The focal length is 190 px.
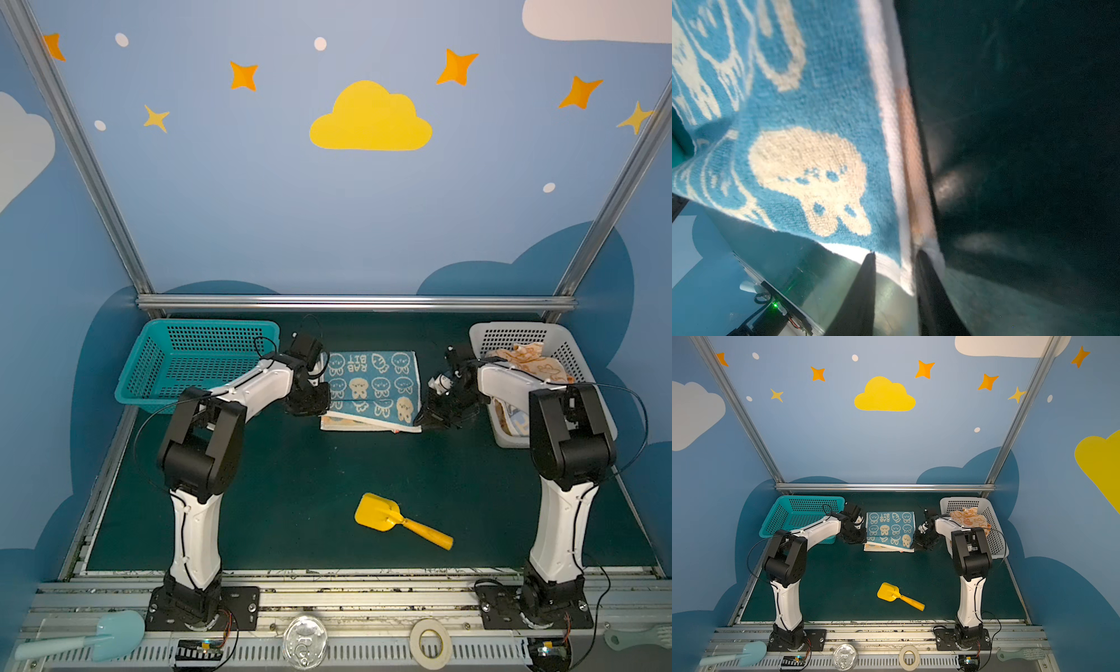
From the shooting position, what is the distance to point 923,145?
0.07m

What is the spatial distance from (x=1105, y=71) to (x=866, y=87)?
2.21 inches

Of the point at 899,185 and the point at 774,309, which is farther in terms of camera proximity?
the point at 774,309

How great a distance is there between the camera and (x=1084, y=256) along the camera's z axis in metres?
0.06

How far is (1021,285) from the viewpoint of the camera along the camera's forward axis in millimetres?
76

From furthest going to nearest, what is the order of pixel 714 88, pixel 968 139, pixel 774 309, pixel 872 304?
pixel 774 309, pixel 714 88, pixel 872 304, pixel 968 139

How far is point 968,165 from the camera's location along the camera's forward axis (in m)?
0.06

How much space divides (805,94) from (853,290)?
70 mm

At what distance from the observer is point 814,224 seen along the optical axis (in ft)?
0.38

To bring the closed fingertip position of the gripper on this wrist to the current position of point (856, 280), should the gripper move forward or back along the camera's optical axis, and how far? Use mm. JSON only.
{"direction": "back", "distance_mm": 21}

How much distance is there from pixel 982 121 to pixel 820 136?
0.06 m

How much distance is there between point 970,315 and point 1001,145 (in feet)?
0.30

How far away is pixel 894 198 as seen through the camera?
7.7cm

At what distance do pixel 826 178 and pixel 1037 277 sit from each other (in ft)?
0.30

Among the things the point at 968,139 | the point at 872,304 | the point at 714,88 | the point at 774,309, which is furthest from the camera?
the point at 774,309

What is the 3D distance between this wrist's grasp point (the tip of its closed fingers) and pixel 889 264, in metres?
0.005

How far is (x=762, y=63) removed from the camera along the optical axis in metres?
0.07

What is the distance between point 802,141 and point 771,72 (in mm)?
27

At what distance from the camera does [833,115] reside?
0.07 metres

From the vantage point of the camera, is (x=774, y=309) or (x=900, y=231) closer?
(x=900, y=231)

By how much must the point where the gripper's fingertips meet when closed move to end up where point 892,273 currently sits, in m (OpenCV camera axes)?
(0.001, 0.008, 0.009)

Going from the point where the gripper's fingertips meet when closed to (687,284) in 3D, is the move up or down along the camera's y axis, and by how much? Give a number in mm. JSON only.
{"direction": "down", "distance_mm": 282}

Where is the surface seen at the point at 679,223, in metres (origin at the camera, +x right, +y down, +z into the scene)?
(-0.628, 0.149, 0.537)

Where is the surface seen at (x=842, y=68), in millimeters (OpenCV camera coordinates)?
(-17, -30, 59)

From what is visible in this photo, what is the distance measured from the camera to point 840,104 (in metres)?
0.07

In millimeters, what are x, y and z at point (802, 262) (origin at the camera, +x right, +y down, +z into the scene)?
(-109, 101, 220)

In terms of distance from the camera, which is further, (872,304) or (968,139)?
(872,304)
